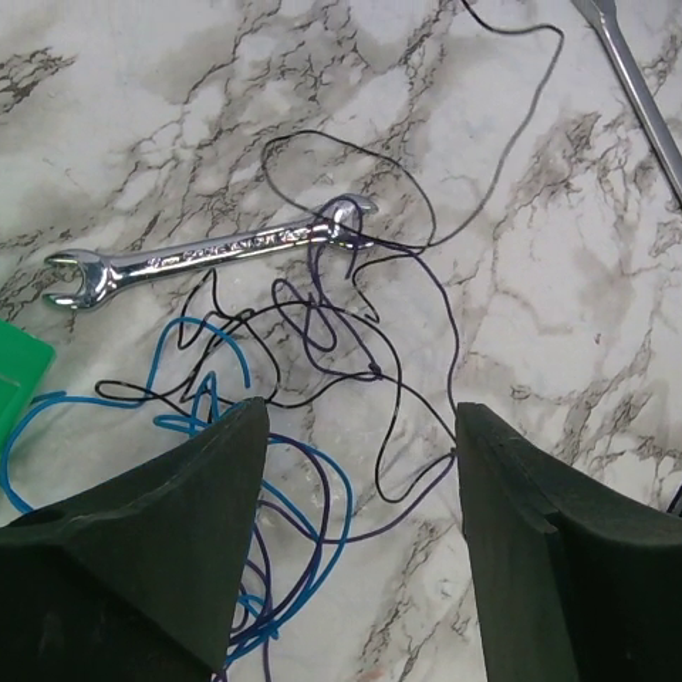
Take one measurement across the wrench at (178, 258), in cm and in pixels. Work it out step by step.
Actual size ~ 12.4 cm
Edges: (81, 278), (357, 223)
Size in the image = sqrt((357 - 81)**2 + (278 - 223)**2) = 281 px
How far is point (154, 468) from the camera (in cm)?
9.5
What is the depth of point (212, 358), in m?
0.24
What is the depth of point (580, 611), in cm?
6.1
